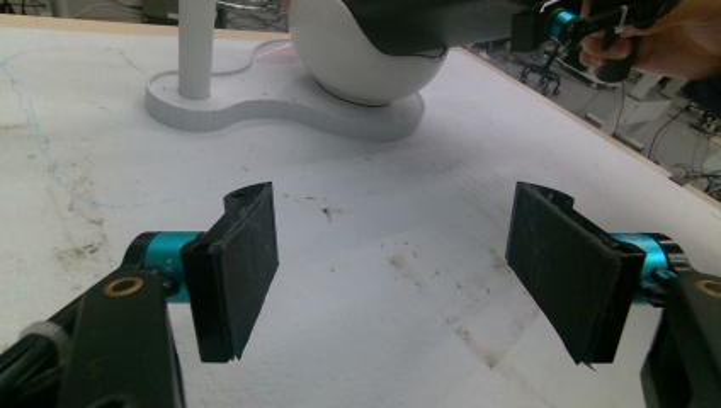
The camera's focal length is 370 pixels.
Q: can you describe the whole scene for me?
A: two black gripper fingers with teal parts reach in over a scuffed white tabletop. near the far edge there's a curvy pale base with an upright post and a rounded white object on it, with something dark reaching across from the right. a hand is visible in the top right corner, and there's a cluttered floor with cables beyond the table.
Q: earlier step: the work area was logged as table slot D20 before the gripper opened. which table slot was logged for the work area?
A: slot D20
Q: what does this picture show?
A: an open black gripper over a marked-up white table, with a pale stand and a rounded white object toward the back.
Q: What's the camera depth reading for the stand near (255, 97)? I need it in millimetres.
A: 273 mm
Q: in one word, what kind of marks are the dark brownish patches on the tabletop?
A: smudges
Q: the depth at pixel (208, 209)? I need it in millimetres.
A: 196 mm
